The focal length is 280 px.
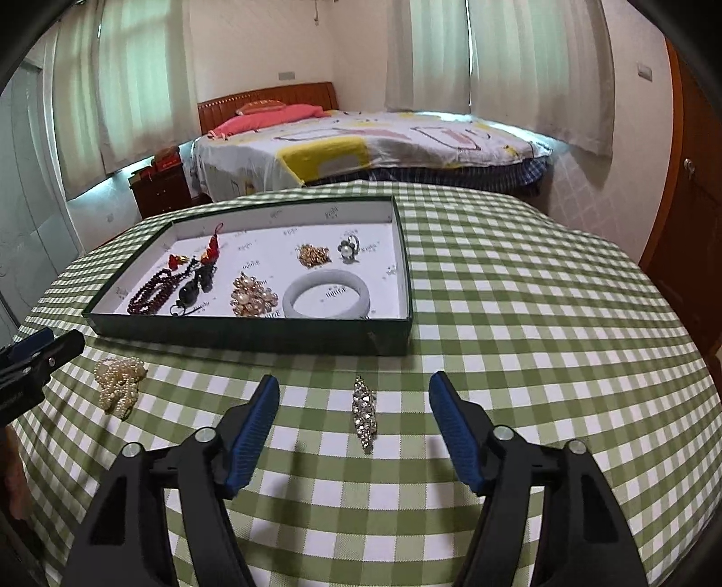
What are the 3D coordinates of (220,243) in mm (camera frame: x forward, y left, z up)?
(324, 171, 86)

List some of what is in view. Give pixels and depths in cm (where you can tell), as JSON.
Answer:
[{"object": "rhinestone clip", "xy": [364, 413], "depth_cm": 14.8}, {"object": "pearl necklace", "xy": [118, 377]}, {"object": "dark green tray", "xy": [253, 337], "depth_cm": 17.8}, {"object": "white bangle", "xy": [327, 298]}, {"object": "wooden door", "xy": [691, 189]}, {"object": "green checked cloth", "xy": [542, 316], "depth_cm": 19.8}]

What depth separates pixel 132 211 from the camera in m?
1.752

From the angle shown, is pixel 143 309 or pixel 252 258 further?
pixel 252 258

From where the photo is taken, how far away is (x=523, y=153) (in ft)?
3.087

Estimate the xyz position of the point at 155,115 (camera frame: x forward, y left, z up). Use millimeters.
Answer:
(1387, 1610, 1585)

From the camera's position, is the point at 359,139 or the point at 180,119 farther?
the point at 180,119

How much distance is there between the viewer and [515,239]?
0.981ft

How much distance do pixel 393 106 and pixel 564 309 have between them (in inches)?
85.31

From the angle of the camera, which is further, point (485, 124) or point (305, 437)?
point (485, 124)

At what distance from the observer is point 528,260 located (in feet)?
0.858

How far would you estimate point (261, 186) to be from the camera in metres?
0.600

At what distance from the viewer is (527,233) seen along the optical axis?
0.311 m

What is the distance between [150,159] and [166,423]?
2502 mm

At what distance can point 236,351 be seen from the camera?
0.627 ft

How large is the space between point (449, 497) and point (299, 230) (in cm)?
31.2

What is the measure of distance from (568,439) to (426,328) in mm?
132

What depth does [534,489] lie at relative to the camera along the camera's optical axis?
0.335 ft
